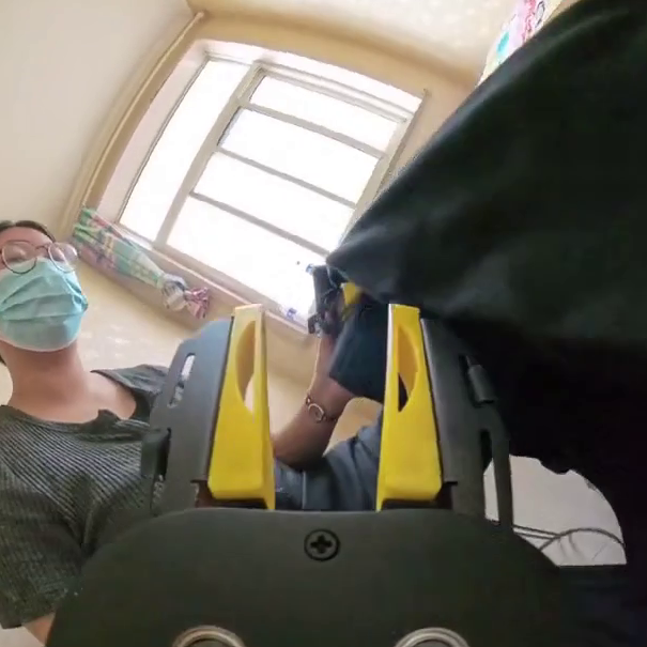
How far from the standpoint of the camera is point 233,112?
2.032 m

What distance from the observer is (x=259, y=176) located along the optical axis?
209.6cm

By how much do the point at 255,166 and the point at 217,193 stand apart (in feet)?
1.185

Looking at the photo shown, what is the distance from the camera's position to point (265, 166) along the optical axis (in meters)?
2.072

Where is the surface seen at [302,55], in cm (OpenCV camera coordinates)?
(-16.2, -204.8, 174.0)

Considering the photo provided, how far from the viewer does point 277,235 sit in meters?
2.101

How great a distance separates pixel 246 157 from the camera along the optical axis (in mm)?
2079

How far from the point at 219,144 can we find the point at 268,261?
3.569 feet

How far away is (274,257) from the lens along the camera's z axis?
83.50 inches

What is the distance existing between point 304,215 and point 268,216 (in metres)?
0.266

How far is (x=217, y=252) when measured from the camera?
2159mm

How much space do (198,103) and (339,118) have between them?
49.94 inches

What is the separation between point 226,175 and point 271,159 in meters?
0.380

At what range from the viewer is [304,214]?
6.843 ft

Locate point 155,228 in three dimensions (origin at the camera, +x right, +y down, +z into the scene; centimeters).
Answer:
(-139.6, -78.1, 218.7)

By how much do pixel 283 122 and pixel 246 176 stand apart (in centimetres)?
54.2

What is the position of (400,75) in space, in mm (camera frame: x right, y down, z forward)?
(568, -1802, 1697)

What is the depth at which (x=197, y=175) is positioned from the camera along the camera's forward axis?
2113 millimetres
